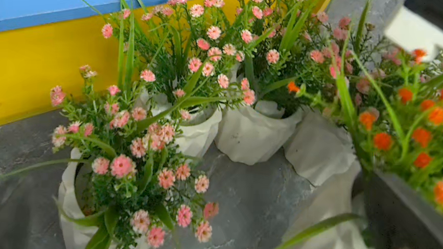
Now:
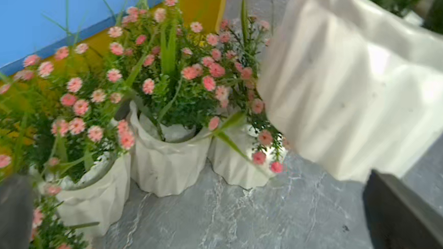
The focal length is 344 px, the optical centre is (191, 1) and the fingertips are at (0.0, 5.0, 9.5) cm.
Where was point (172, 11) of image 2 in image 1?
out of view
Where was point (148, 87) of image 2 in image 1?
[273, 57]
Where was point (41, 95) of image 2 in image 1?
[175, 33]
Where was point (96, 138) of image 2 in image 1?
[223, 85]
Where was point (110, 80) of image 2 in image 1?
[243, 39]
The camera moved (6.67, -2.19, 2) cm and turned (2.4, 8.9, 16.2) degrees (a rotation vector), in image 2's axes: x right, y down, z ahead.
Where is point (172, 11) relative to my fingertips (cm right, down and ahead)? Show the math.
Match in image 1: out of view, so can't triangulate
Depth: about 28.4 cm
Right of the camera = (x - centre x) * depth / focal length = (172 - 191) * 28.4 / 344 = -1.6 cm
Down from the camera = (y - centre y) * depth / focal length = (11 - 1) * 28.4 / 344 = 0.8 cm
Offset = (right, down, depth) - fingertips = (-1.6, 0.8, 28.4) - (0.0, 5.0, 9.5) = (-1.6, -4.2, 18.9) cm
Is that point where the fingertips would close? no
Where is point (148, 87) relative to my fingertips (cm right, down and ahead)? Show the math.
Match in image 1: (273, 57)
Lens distortion: small
With the camera's turn undone = (273, 57) rotated by (-2.4, -8.9, -16.2) degrees = (233, 53)
Parallax in x = 233 - 148 = 85 px
Pixels from centre = 233 - 191 = 42 px
Depth = (focal length * move right - pixels from centre * move ahead) / parallax = (344 * 6.67 - 42 * 2) / 85 = (2294.48 - 84) / 85 = 2210.48 / 85 = 26.0 cm
Right of the camera: about -3.2 cm
Down from the camera: about 6.1 cm
Offset = (right, down, depth) - fingertips = (-3.2, 6.1, 26.0) - (0.0, 5.0, 9.5) = (-3.2, 1.1, 16.5) cm
Is that point where the fingertips would close? no
